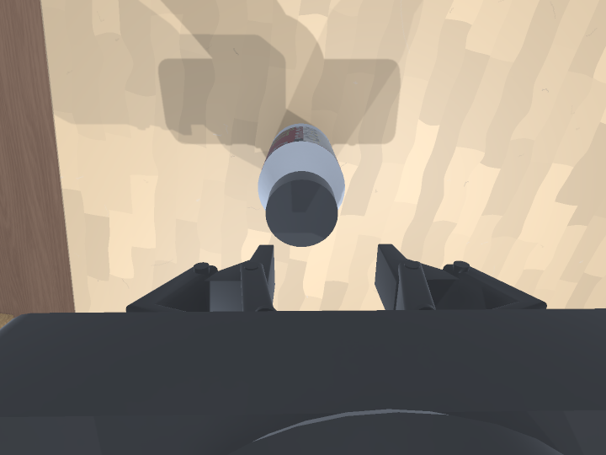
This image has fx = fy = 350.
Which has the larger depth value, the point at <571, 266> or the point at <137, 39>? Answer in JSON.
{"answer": "point at <571, 266>"}
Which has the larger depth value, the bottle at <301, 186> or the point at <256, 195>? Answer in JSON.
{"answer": "point at <256, 195>"}
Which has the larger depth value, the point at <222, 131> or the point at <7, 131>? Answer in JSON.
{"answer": "point at <7, 131>"}
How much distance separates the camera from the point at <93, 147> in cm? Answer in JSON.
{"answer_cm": 24.1}
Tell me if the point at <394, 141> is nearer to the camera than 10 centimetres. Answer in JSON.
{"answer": false}
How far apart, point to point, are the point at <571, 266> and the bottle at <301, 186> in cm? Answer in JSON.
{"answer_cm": 26.6}
